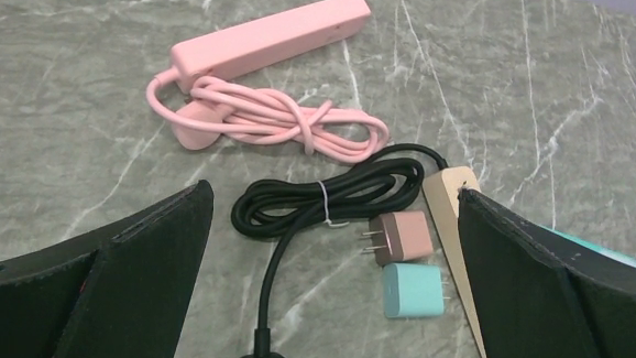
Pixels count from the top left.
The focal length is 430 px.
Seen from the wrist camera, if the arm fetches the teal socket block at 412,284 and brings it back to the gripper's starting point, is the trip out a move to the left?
no

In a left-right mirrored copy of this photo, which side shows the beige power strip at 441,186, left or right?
left

